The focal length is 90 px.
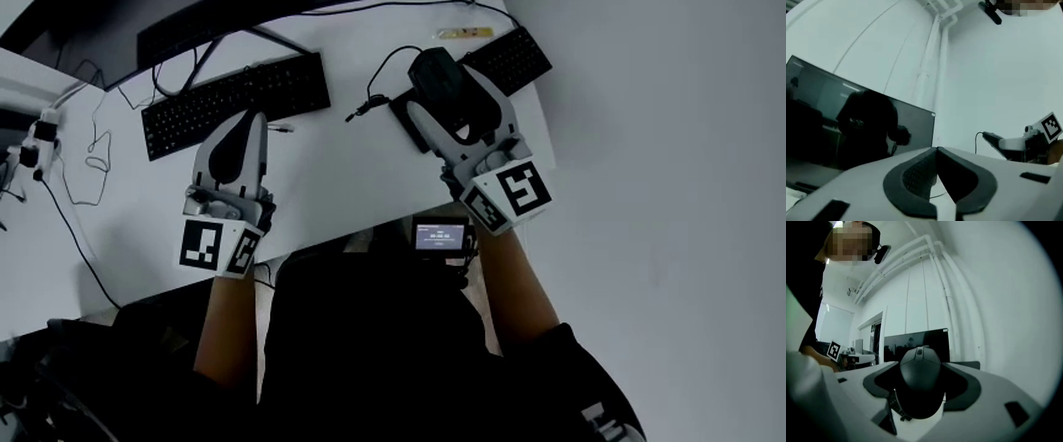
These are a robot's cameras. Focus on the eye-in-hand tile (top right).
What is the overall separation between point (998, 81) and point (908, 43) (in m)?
0.883

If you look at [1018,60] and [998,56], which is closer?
[1018,60]

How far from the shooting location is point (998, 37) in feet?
2.349

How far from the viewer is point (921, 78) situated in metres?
0.654

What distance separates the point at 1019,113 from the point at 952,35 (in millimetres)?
1692

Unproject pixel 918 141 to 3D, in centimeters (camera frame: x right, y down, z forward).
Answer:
(-2.8, 13.3, 39.1)

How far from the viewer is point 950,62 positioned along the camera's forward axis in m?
1.182

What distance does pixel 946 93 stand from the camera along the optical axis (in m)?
0.998

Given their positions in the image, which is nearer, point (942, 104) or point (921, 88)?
point (921, 88)

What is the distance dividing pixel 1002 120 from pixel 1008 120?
0.145 ft

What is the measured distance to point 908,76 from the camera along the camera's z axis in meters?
0.696

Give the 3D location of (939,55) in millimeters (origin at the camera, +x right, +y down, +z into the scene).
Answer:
(164, -656, 1000)

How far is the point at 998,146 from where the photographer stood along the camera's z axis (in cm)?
16.8

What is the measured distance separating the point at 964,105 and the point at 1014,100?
1.505 feet

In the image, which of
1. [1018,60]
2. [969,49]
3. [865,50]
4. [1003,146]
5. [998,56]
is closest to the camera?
[1003,146]

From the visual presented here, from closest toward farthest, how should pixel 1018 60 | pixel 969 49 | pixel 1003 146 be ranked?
1. pixel 1003 146
2. pixel 1018 60
3. pixel 969 49

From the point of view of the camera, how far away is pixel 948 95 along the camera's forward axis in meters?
1.031

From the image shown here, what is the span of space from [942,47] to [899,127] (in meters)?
1.100

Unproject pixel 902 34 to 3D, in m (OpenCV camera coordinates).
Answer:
(-0.211, -0.660, 0.680)

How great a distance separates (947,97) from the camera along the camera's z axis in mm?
1005

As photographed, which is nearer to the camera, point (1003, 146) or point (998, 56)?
point (1003, 146)

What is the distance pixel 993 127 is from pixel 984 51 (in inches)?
34.15

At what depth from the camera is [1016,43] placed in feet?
1.807
